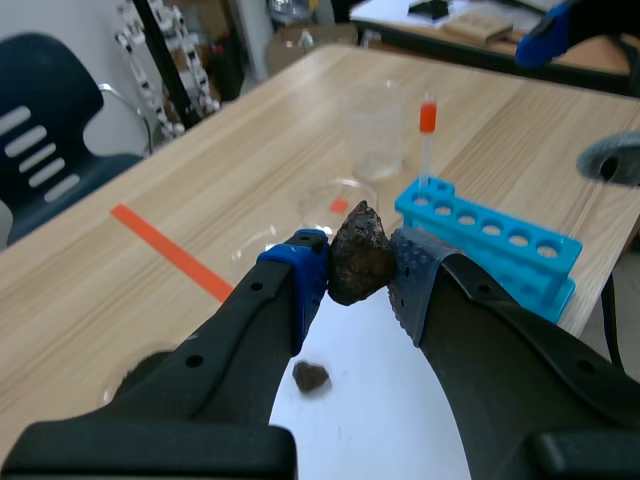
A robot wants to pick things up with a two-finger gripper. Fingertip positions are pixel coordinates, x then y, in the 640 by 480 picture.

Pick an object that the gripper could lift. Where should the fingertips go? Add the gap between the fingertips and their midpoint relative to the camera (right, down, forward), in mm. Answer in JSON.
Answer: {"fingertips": [[335, 118], [409, 116]], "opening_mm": 90, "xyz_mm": [58, -157, 474]}

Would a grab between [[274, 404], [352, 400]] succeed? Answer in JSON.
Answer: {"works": false, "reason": "misses"}

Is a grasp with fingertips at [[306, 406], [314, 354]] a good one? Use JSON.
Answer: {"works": true}

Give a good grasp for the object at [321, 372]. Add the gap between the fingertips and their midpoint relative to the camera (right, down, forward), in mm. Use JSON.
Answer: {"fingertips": [[311, 405], [314, 356]], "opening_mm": 42, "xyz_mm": [-8, 109, 322]}

